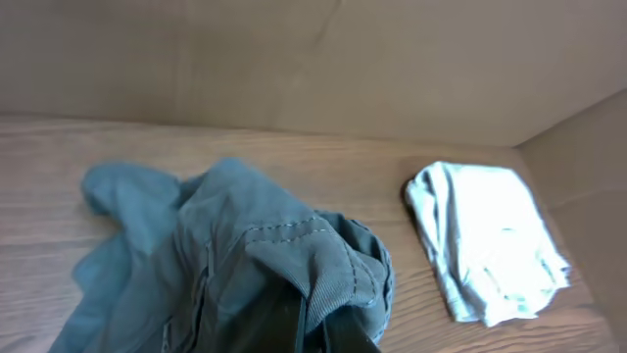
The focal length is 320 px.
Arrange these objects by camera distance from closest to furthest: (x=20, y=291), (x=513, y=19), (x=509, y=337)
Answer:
(x=20, y=291) → (x=513, y=19) → (x=509, y=337)

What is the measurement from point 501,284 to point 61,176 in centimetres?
64.7

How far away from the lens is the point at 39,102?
1.215 feet

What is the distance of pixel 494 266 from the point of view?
20.85 inches

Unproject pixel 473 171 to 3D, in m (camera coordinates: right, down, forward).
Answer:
(0.298, -0.011, 0.594)

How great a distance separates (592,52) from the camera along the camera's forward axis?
486 mm

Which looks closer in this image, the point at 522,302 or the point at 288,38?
the point at 288,38

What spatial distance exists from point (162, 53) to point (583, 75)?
0.664 metres

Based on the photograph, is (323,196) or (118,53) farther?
(323,196)

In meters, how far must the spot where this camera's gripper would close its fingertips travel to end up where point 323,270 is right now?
0.014

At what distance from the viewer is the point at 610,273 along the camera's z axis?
0.672m

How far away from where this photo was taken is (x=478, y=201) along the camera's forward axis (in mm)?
561

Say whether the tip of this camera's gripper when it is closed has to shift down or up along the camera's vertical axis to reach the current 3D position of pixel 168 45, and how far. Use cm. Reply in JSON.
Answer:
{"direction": "up", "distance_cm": 17.0}

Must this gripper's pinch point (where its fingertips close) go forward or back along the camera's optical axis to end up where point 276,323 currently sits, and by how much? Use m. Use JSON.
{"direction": "back", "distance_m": 0.031}

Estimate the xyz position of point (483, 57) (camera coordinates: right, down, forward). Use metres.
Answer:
(0.238, -0.169, 0.445)

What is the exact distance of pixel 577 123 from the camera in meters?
0.708

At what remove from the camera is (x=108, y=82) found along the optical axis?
0.361 m

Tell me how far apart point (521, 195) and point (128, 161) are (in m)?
0.689

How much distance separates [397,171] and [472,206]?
0.475ft

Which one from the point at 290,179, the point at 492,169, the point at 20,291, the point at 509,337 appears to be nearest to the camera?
the point at 20,291

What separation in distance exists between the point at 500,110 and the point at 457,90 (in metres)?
0.160

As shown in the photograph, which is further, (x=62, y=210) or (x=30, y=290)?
(x=62, y=210)

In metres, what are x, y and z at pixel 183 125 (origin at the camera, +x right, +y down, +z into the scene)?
(-0.192, -0.076, 0.465)

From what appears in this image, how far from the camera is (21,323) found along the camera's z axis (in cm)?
30.8

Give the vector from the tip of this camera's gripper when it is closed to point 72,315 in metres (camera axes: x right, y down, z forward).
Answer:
(-0.245, 0.106, 0.223)

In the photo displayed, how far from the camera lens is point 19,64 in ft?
1.034

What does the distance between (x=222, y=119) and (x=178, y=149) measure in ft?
0.250
